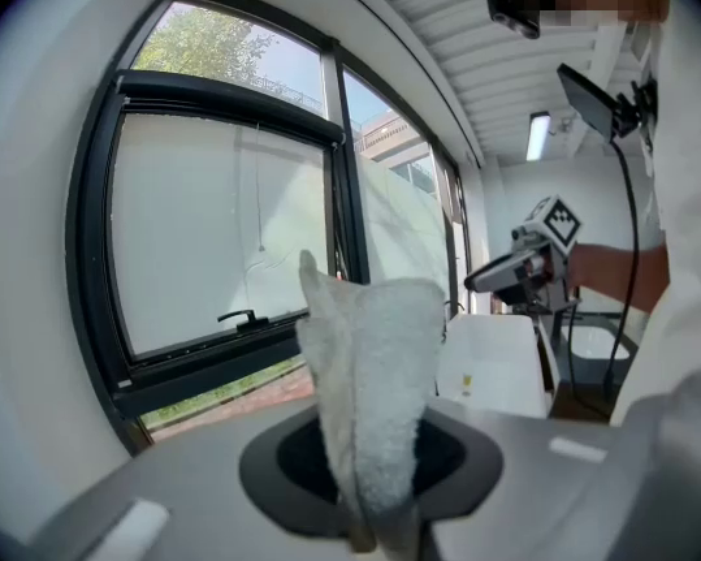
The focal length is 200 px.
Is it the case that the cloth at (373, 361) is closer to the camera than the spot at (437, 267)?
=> Yes
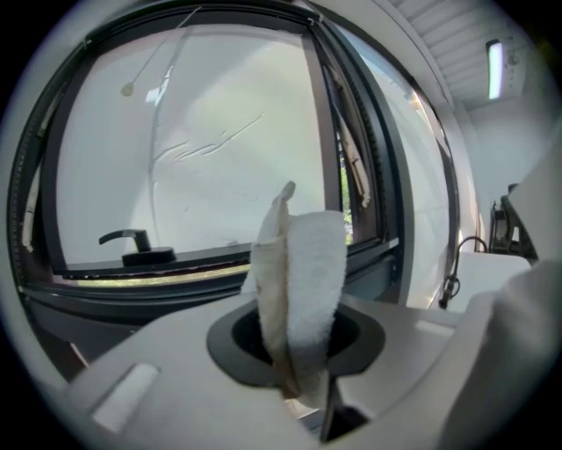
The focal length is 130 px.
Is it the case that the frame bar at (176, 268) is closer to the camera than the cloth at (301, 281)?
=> No
